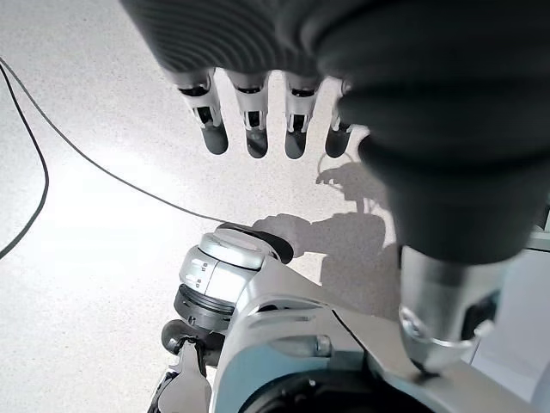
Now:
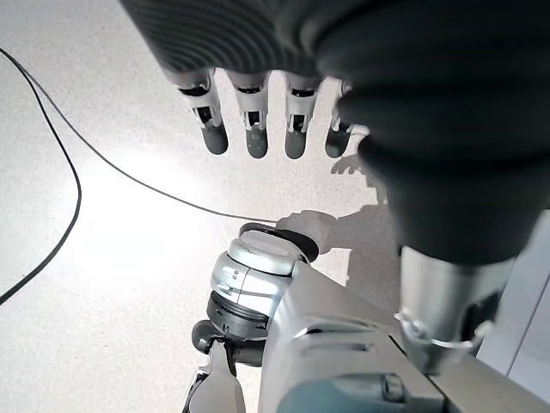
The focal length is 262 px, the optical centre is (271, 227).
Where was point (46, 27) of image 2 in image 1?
[24, 15]
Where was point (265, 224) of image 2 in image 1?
[241, 224]
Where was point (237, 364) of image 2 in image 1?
[207, 366]
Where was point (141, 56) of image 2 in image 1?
[122, 51]
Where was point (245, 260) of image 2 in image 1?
[215, 253]
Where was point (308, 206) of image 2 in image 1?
[285, 210]
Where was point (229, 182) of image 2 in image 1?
[207, 182]
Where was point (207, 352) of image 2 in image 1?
[177, 352]
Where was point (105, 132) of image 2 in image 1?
[79, 123]
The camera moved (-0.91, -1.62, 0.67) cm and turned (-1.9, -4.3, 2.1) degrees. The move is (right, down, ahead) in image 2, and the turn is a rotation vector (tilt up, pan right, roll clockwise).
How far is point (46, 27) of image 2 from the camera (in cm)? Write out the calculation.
In image 1: (24, 15)
Lens distortion: small
Corrected for the turn = (24, 15) rotated by (1.9, 4.3, -2.1) degrees = (46, 24)
Shift in y = 24 - 27 = -3 px, too small to triangulate
Depth ≈ 51.0 cm
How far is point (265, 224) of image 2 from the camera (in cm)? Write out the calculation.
In image 1: (241, 224)
Lens distortion: small
Corrected for the turn = (241, 224) rotated by (1.9, 4.3, -2.1) degrees = (261, 216)
Shift in y = 216 - 224 = -8 px, too small to triangulate
Depth ≈ 60.9 cm
